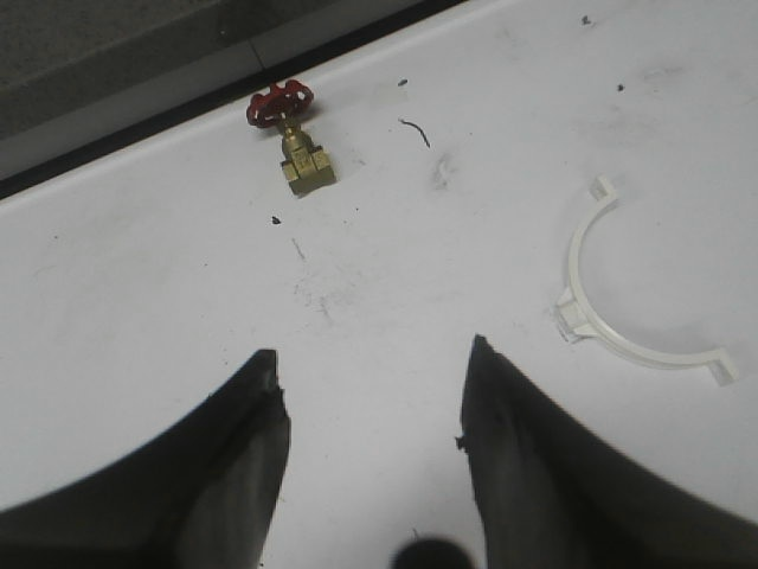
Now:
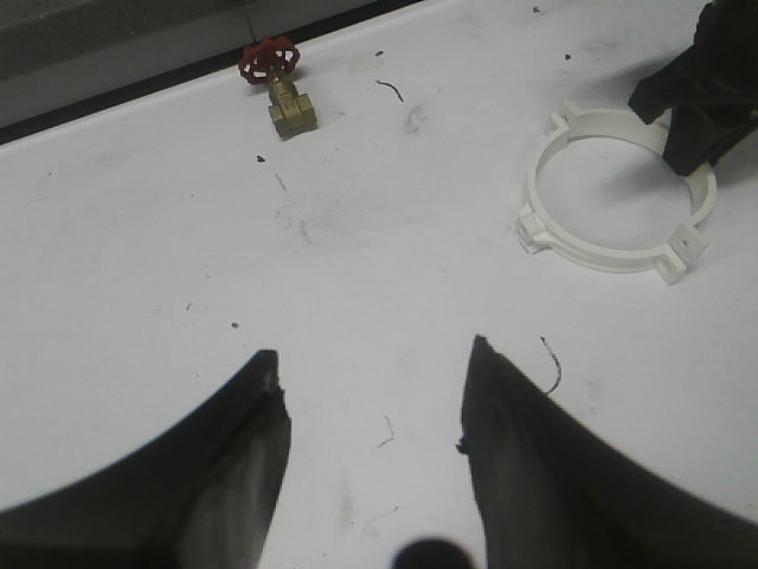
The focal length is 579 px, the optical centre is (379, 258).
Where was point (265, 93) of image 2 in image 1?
[278, 137]
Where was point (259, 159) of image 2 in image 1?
[275, 220]
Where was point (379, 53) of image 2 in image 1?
[403, 83]
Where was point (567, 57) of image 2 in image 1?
[620, 88]
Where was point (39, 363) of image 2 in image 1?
[65, 458]
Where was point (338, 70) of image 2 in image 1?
[356, 105]
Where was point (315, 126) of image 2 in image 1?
[333, 179]
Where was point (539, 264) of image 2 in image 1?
[579, 359]
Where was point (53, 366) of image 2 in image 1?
[79, 462]
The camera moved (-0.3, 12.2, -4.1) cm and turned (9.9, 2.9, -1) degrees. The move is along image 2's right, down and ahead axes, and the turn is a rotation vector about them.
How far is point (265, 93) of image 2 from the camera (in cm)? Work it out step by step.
Same point in image 1: (278, 137)
Lens distortion: small
Corrected for the turn = (278, 137) rotated by (-9.9, -2.9, 1) degrees = (251, 236)
Disparity in y = 236 - 93 = 143 px
Pixels from centre = 236 - 258 = -22 px
Depth = (focal length × move down - pixels from centre × move ahead) / disparity = (579 × 12.2 - (-22) × (-4.1)) / 143 = (7063.8 - 90.2) / 143 = 6973.6 / 143 = 48.8 cm
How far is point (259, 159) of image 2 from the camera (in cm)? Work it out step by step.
Same point in image 1: (275, 220)
Lens distortion: small
Corrected for the turn = (275, 220) rotated by (-9.9, -2.9, 1) degrees = (244, 318)
Disparity in y = 318 - 159 = 159 px
Pixels from centre = 318 - 258 = 60 px
Depth = (focal length × move down - pixels from centre × move ahead) / disparity = (579 × 12.2 - 60 × (-4.1)) / 159 = (7063.8 - (-246)) / 159 = 7309.8 / 159 = 46.0 cm
